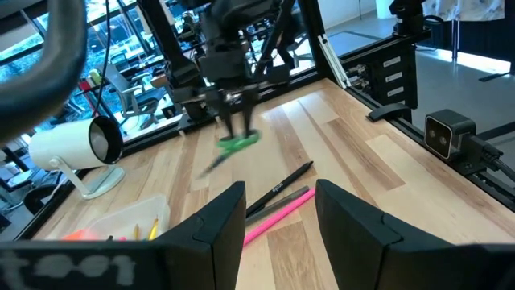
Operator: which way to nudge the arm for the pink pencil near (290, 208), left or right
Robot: right
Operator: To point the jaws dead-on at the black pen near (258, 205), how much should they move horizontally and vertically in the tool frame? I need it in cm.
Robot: It's 1.2 cm to the left and 14.4 cm down.
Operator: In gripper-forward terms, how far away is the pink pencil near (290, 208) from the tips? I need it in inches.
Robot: About 7.7 in, forward only.
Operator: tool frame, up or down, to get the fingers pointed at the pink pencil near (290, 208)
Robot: Move down.
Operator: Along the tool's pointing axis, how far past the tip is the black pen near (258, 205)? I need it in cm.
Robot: Around 21.8 cm forward.
